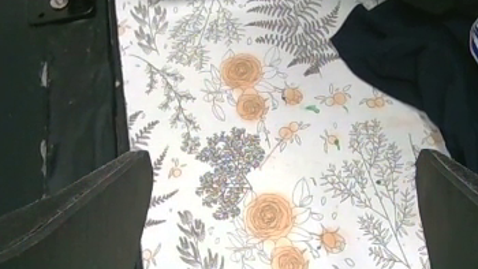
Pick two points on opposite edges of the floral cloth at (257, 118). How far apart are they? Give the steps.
Real size ≈ 25.0 cm
Opposite edges: (130, 130), (402, 105)
Apparent size = √((402 - 130)² + (130 - 105)²) = 273 px
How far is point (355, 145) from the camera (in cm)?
47.5
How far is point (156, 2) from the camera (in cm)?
56.8
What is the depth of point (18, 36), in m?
0.555
